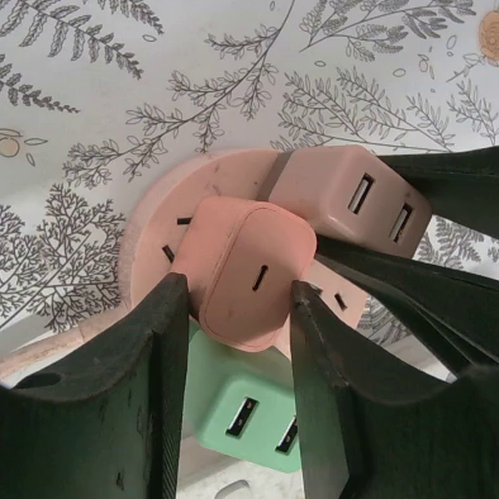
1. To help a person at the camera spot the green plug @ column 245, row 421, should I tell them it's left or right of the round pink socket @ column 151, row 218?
right
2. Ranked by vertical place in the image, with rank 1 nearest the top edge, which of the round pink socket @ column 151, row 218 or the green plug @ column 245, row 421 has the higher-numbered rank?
the green plug
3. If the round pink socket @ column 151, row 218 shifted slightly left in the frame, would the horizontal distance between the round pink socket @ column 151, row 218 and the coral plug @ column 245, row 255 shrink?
no
